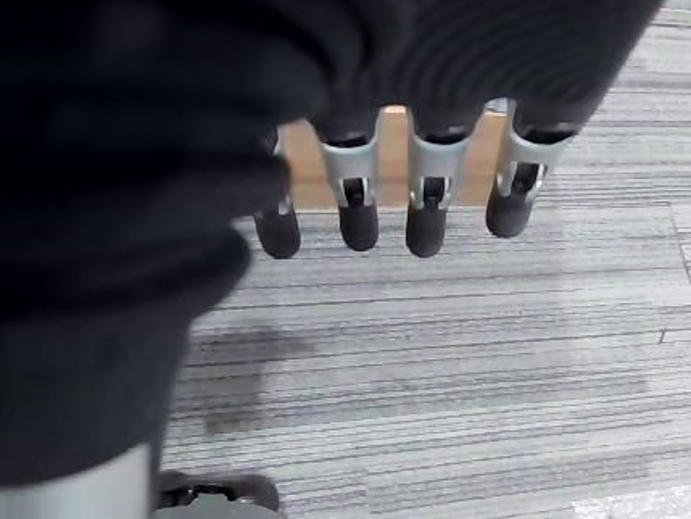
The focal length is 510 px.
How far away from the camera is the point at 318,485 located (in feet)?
1.721

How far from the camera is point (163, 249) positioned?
63mm

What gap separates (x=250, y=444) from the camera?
20.95 inches

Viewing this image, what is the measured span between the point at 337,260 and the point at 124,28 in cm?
55.1

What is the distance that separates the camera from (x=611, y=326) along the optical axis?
0.614 metres

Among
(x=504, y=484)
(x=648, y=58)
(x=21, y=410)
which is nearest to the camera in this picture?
(x=21, y=410)

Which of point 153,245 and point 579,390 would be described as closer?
point 153,245

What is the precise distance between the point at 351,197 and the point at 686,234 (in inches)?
25.54

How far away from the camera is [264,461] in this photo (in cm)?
52.8

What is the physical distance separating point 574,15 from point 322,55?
1.53 inches

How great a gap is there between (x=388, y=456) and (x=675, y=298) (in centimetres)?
41.4

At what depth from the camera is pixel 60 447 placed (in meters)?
0.100

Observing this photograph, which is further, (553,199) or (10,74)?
(553,199)

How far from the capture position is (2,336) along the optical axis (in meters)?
0.082

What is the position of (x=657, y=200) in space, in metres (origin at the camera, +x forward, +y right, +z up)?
(0.667, 0.411, 0.077)

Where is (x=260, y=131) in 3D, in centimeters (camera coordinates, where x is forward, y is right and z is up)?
(7.1, -1.2, 1.7)

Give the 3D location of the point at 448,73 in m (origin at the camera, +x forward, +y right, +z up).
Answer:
(0.092, 0.018, 0.033)

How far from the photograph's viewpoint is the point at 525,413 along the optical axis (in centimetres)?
57.2

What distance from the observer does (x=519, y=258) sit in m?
0.628

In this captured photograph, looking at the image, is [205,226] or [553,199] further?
[553,199]

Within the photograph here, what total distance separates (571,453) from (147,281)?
61.6cm

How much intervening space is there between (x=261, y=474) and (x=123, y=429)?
1.521 feet

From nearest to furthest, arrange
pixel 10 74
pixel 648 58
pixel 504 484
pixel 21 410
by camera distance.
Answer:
pixel 10 74 < pixel 21 410 < pixel 504 484 < pixel 648 58
